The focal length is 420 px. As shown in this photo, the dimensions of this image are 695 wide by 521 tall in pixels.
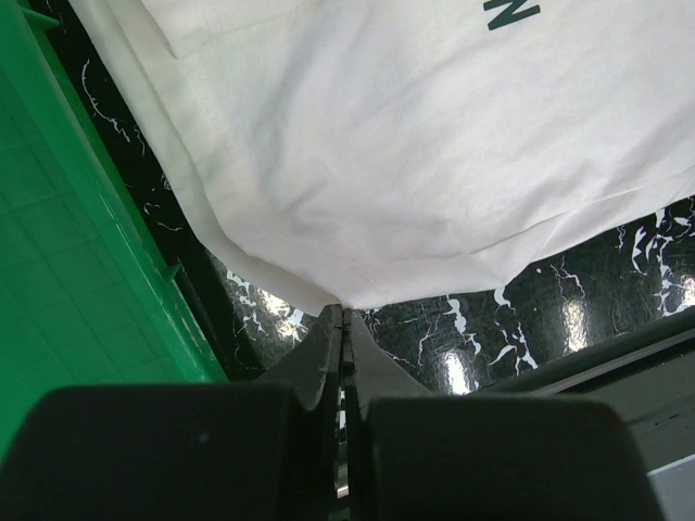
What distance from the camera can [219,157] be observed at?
0.734 ft

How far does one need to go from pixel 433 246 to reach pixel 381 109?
87 millimetres

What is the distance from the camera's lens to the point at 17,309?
23.8 centimetres

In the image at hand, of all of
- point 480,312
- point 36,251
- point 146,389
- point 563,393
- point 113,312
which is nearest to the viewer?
point 146,389

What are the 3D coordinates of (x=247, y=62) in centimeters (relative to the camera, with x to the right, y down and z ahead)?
(-5.1, -10.0, 20.9)

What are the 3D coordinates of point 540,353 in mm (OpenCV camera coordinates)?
(144, 67, 318)

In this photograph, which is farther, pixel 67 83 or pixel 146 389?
pixel 67 83

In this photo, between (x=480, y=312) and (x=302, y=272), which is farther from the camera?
(x=480, y=312)

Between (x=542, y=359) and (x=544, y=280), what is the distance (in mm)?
68

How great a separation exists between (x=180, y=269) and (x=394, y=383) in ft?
0.65

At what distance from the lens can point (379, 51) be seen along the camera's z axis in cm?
22.0

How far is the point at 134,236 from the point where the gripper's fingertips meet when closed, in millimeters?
101

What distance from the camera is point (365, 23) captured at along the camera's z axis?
0.21 m

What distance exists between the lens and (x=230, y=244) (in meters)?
0.24

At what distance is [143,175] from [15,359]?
13.7 cm

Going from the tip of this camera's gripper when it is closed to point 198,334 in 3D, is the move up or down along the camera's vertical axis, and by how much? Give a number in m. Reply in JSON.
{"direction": "down", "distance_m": 0.022}

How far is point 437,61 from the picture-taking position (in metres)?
0.23

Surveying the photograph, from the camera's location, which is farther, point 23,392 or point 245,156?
point 23,392

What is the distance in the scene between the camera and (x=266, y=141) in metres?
0.23

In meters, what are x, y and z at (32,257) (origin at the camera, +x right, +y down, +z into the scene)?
(-0.174, -0.004, 0.229)

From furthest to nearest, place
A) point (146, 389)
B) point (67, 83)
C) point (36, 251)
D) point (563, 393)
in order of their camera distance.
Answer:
point (563, 393)
point (36, 251)
point (67, 83)
point (146, 389)

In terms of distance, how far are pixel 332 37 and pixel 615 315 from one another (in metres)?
0.28

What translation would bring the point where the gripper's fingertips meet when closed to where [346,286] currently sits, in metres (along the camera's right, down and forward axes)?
(0.001, -0.006, 0.104)

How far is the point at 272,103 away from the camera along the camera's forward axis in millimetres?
218

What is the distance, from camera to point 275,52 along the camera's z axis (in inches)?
8.23

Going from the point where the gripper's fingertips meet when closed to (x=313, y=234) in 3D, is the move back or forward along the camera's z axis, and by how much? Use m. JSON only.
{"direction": "forward", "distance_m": 0.092}

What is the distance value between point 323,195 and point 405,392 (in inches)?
6.80
